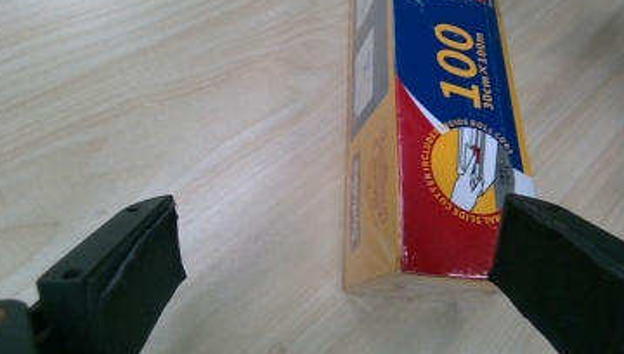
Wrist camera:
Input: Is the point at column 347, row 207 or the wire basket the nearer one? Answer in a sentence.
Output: There isn't a wire basket in this view.
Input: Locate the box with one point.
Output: column 442, row 122
